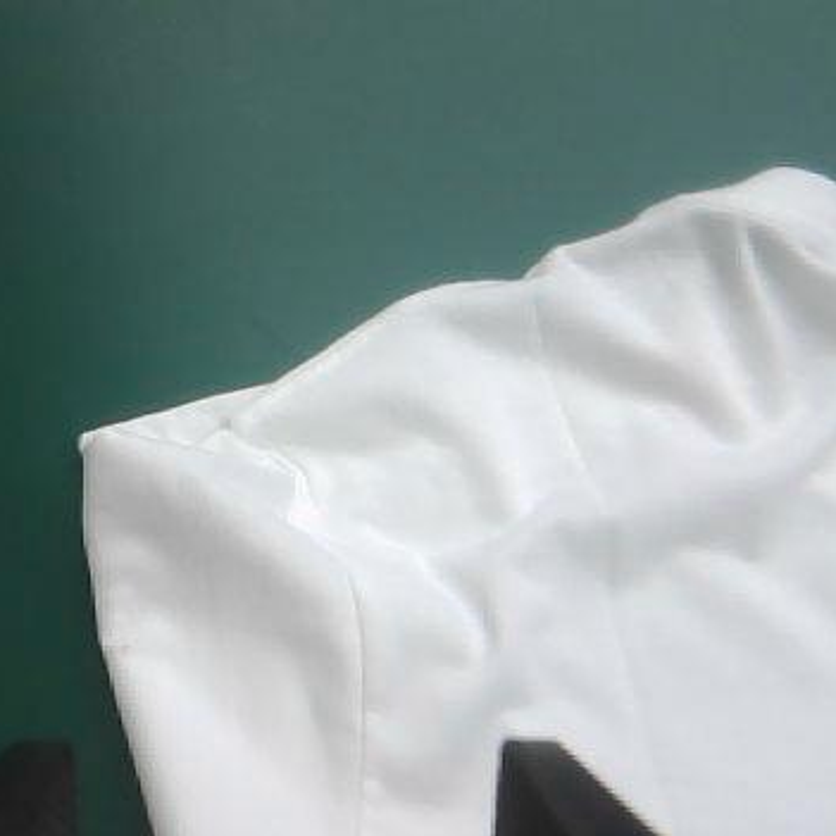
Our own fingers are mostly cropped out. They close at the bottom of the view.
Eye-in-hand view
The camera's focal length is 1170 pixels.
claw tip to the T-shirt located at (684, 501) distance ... 264 mm
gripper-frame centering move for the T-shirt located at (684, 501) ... right by 121 mm, then down by 50 mm
